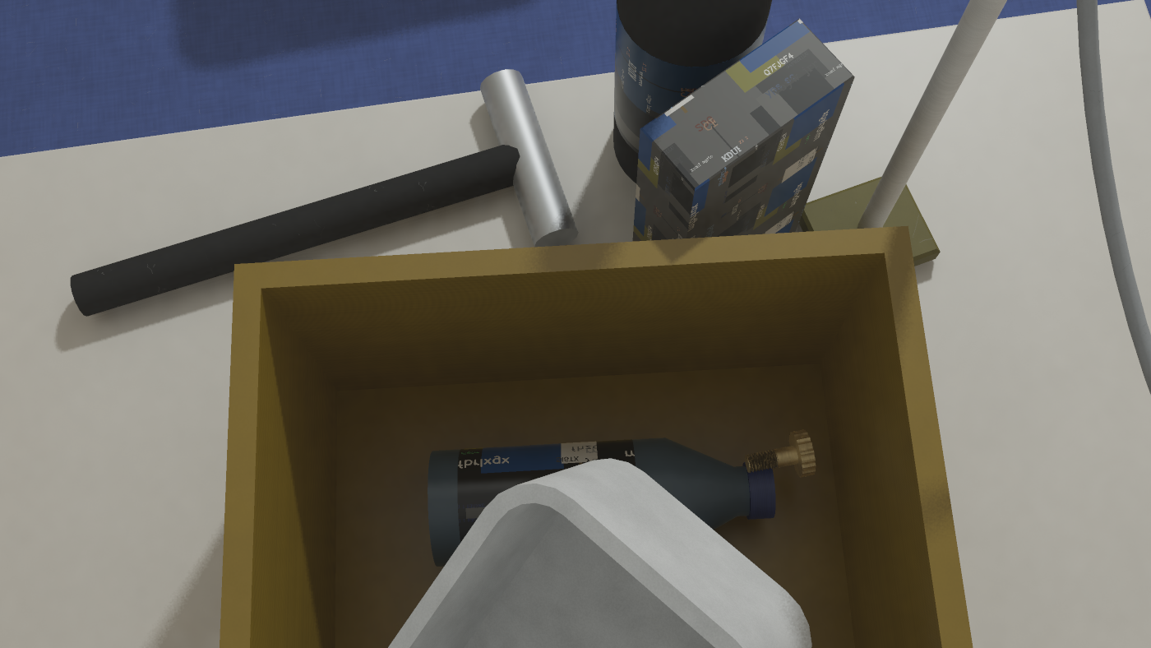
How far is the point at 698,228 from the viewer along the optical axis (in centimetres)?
57.7

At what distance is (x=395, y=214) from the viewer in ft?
2.35

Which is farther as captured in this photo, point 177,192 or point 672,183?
point 177,192

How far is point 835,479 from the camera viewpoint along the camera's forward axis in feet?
2.21

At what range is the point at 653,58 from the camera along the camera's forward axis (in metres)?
0.60

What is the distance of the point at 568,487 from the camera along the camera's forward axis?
47.0 centimetres

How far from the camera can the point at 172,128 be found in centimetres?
175.7

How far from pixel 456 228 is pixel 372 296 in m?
0.18

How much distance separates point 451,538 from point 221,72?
1339mm

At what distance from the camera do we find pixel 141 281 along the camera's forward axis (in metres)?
0.70

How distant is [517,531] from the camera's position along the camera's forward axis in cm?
50.6

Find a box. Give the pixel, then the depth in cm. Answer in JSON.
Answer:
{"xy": [742, 144], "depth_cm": 53.4}

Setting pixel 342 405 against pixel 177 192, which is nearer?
pixel 342 405

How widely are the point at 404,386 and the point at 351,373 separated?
4.0 centimetres

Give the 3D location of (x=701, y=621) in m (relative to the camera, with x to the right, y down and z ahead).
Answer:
(0.045, 0.107, 0.441)

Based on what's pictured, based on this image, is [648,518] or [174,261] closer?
[648,518]

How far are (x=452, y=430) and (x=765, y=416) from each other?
176 millimetres

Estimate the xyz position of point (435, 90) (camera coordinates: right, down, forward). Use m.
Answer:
(-0.202, -0.337, 1.770)
